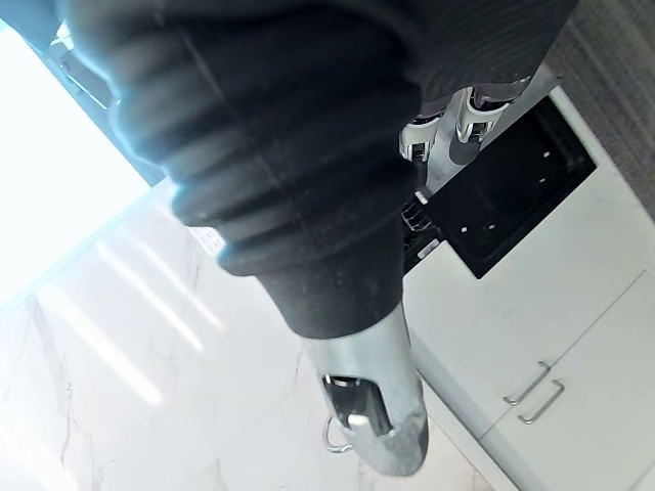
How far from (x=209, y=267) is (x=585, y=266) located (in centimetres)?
101.2

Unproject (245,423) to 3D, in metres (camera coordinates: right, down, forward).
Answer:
(-0.216, 0.474, 0.879)

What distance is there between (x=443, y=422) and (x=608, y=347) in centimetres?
51.1

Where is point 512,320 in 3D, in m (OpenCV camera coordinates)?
(0.478, 0.158, 0.776)

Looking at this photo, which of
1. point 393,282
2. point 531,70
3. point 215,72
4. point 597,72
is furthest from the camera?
point 597,72

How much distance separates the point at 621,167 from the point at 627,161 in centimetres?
2.4

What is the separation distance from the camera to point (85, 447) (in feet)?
2.70

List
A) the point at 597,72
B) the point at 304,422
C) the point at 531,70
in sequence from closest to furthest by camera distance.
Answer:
the point at 531,70
the point at 597,72
the point at 304,422

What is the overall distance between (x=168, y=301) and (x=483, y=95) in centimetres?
89.8

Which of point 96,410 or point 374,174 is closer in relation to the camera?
point 374,174

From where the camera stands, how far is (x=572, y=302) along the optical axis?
80.6cm

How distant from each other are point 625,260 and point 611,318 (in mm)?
163

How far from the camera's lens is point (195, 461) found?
2.826 ft

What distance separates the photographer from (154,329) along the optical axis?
851mm

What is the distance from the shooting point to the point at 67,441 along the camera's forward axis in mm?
816

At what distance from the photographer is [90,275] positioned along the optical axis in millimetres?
843

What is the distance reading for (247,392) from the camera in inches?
34.66

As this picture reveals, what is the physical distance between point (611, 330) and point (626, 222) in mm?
290

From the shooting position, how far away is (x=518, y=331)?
77.9 centimetres

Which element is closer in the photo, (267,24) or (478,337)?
(267,24)

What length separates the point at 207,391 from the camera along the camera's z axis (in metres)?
0.86

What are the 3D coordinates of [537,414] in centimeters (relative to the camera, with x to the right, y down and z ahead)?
(54.9, 40.0, 78.3)

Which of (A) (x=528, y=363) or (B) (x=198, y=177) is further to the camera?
(A) (x=528, y=363)
